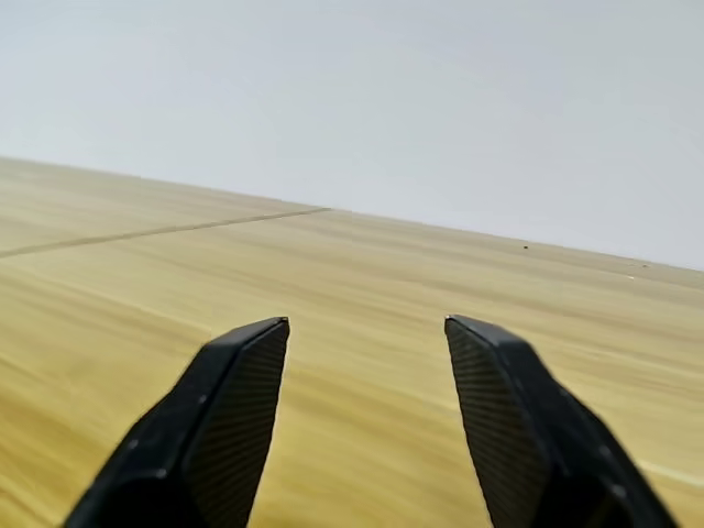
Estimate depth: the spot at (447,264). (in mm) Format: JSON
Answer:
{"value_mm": 394}
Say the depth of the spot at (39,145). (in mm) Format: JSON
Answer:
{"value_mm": 692}
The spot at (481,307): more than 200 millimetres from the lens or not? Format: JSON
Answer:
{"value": true}
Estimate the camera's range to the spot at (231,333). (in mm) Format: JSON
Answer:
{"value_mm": 78}
